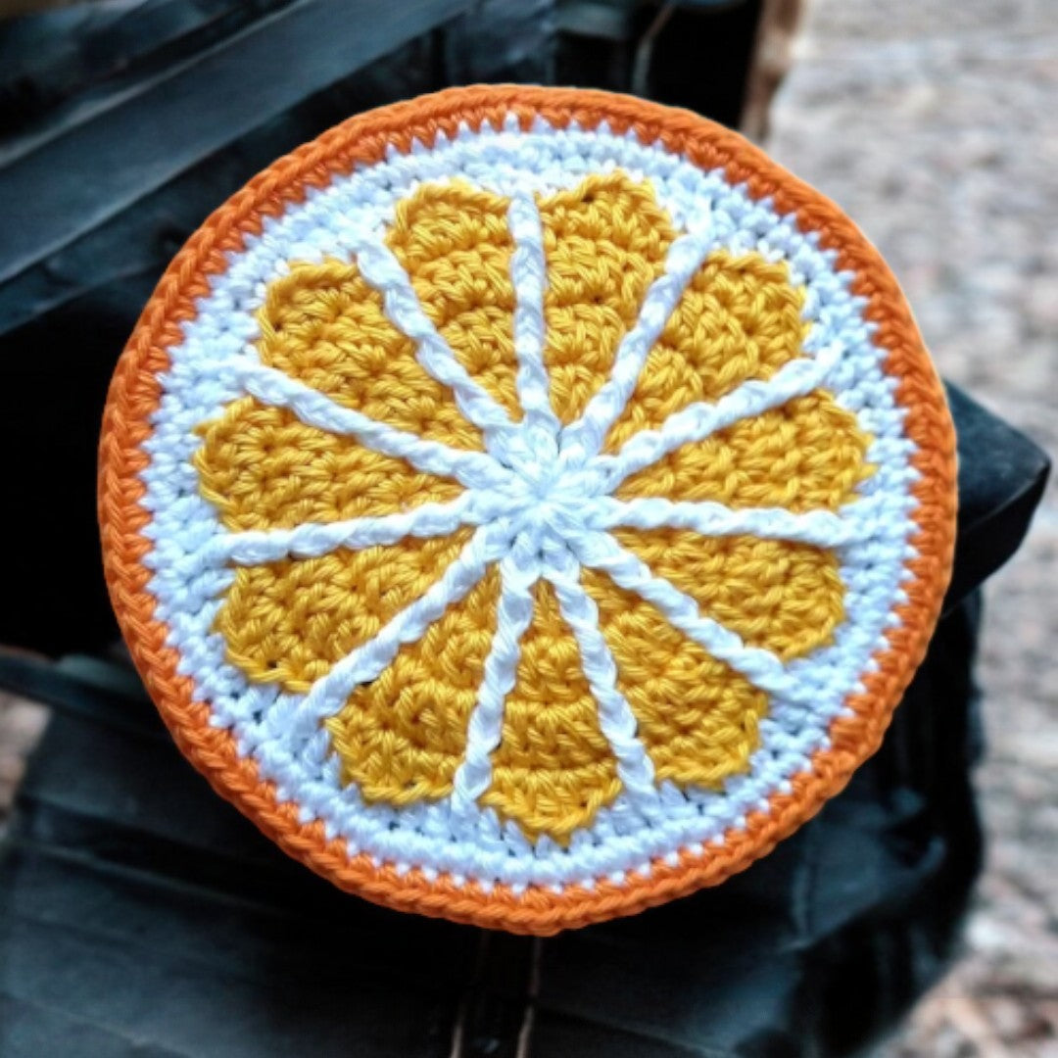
* **distance the orange slice crochet coaster at [525, 505] to point [510, 51]:** 9.7 cm
* **point [510, 51] camera range:** 31.0 cm
* **depth at the orange slice crochet coaster at [525, 505]:** 25.3 cm
* **point [760, 577] depth (from camera):** 25.6 cm
* **point [168, 350] distance from viewpoint:** 25.4 cm
* **Euclidean distance point [760, 577] to point [330, 615]:** 6.1 cm
